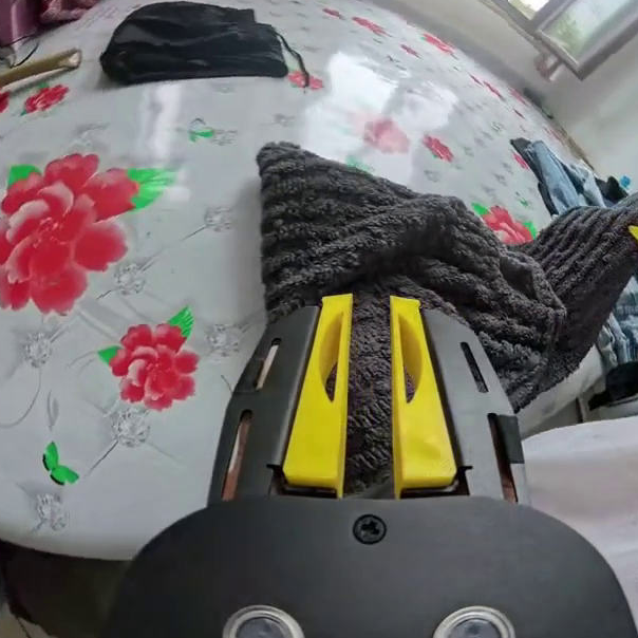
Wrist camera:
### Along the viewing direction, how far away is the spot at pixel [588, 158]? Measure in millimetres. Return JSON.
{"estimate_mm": 1458}

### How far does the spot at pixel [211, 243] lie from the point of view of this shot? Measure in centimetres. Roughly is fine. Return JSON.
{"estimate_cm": 32}

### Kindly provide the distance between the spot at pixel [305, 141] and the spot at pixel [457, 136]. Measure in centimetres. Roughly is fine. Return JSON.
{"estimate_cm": 50}

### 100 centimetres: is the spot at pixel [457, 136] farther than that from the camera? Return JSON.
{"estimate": false}

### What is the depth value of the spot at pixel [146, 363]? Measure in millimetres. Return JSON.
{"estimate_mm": 262}

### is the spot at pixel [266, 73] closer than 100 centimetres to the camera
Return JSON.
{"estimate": true}

